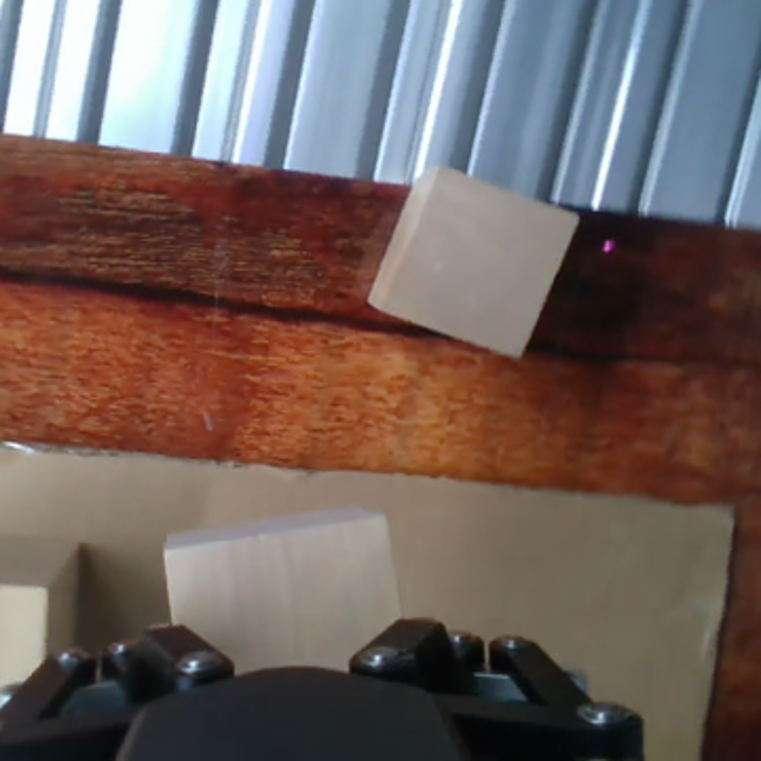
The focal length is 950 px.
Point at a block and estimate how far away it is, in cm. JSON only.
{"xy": [478, 244], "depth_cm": 36.1}
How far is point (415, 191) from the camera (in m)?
0.398
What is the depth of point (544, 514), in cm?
43.5
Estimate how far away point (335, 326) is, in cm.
42.4
